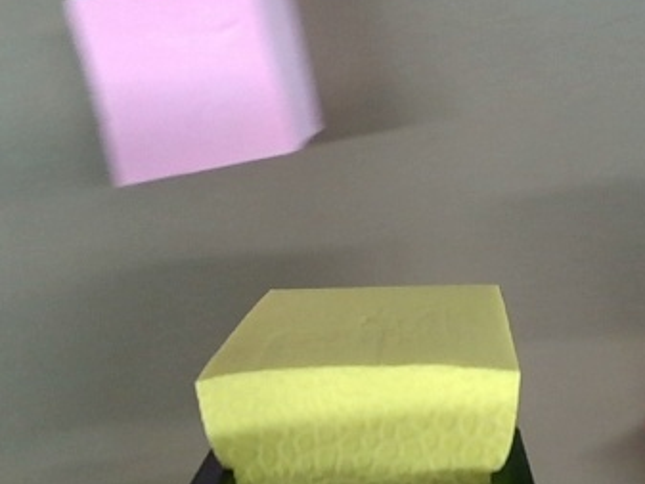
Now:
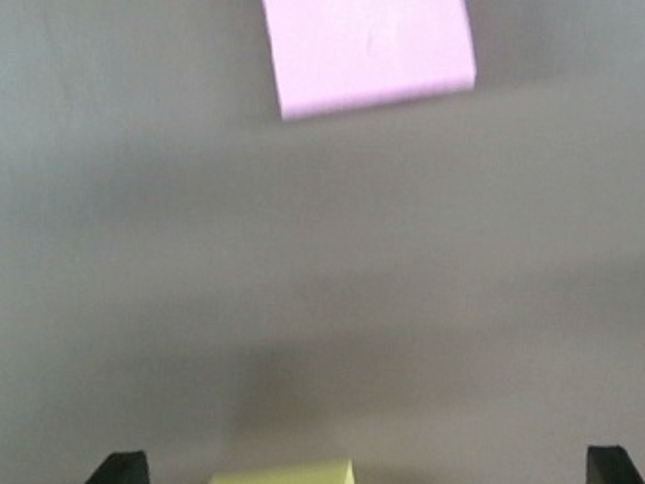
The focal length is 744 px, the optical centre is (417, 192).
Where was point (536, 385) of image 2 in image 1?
hidden
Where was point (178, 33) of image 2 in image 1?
[44, 97]
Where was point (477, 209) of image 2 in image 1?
[336, 250]
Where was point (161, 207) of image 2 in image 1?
[42, 259]
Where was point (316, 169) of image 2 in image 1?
[184, 218]
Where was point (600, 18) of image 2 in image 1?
[438, 70]
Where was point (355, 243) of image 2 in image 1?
[225, 285]
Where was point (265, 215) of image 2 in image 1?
[139, 262]
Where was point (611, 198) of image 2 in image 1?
[459, 235]
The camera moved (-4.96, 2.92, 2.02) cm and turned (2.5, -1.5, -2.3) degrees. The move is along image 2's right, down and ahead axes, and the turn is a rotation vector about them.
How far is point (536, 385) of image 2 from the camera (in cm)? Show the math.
Match in image 1: hidden, so can't triangulate
Estimated depth: about 29.6 cm
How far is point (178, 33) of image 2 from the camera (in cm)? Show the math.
Match in image 1: (44, 97)
Lens distortion: small
With the camera's turn undone = (44, 97) rotated by (-2.5, 1.5, 2.3) degrees = (73, 117)
Shift in x = 73 - 178 = -105 px
Pixels from centre = 73 - 417 = -344 px
Depth = (focal length * move right - pixels from centre * move ahead) / shift = (744 * (-4.96) - (-344) * 2.02) / (-105) = (-3690.24 - (-694.88)) / (-105) = -2995.36 / (-105) = 28.5 cm
